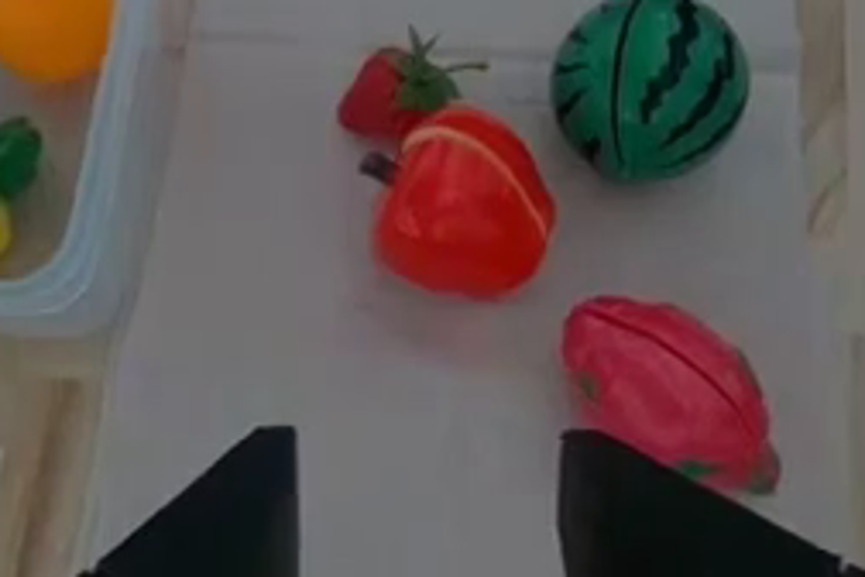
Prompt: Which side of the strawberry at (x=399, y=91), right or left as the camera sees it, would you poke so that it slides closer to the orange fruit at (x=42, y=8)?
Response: Right

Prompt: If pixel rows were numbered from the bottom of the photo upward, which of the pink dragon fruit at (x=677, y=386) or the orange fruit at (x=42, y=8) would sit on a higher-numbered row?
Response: The orange fruit

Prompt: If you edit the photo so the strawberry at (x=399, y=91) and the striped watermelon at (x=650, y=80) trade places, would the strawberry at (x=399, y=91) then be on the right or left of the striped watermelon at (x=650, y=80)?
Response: Right

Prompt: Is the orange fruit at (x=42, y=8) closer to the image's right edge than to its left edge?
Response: No

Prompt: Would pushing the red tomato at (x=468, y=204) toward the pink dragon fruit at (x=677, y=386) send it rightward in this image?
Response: Yes

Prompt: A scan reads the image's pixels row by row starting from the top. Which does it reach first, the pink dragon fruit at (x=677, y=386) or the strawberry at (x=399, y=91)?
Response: The strawberry

